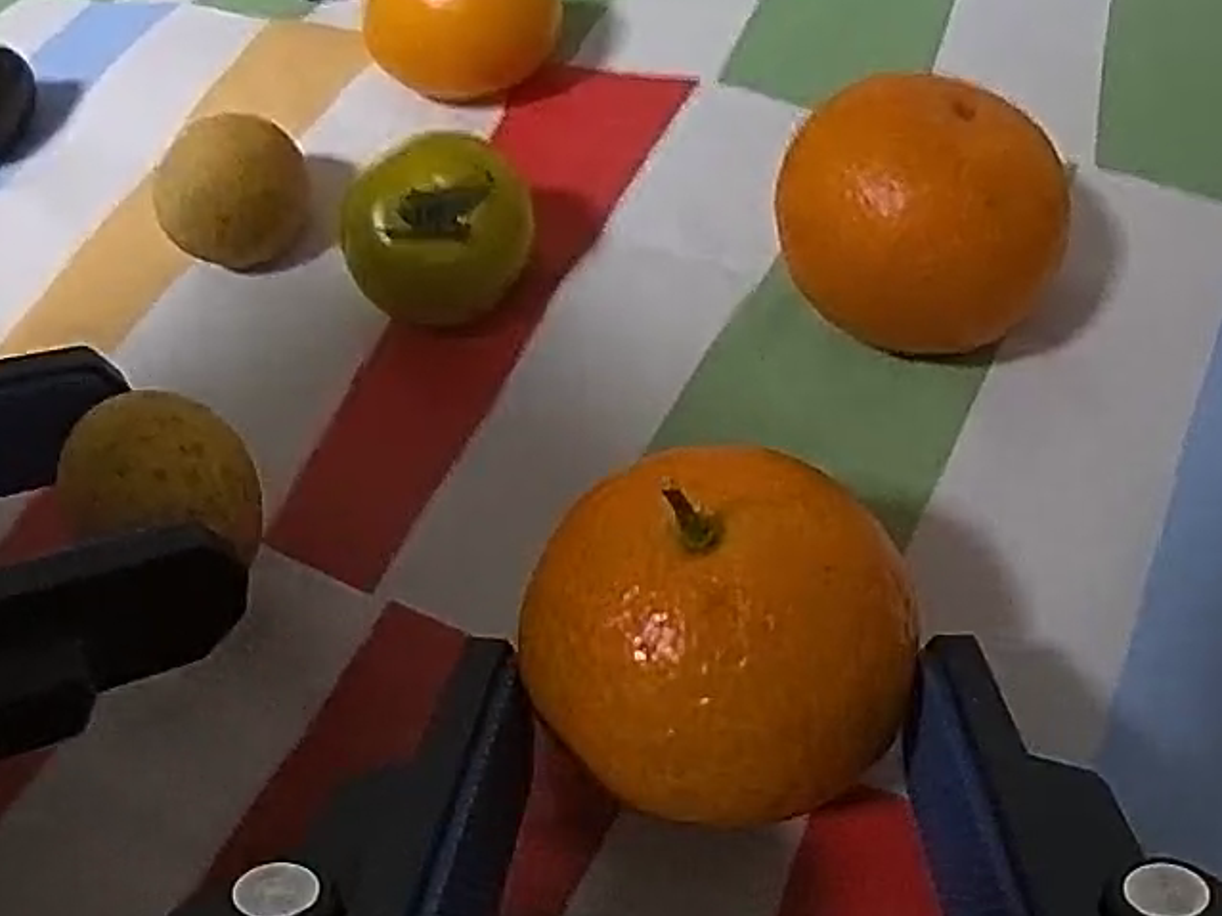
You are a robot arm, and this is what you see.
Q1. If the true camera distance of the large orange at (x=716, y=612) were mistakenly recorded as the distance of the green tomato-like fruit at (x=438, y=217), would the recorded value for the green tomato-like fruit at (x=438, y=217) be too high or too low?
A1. Too low.

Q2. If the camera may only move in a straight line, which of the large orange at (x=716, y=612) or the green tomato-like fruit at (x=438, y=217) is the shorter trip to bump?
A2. The large orange.

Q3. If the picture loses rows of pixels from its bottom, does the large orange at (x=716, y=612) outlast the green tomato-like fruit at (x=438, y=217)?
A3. No.

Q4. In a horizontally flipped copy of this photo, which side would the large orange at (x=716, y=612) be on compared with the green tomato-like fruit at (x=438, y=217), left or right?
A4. Left.

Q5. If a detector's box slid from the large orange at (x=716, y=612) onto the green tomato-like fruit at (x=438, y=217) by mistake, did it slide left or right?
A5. Left.

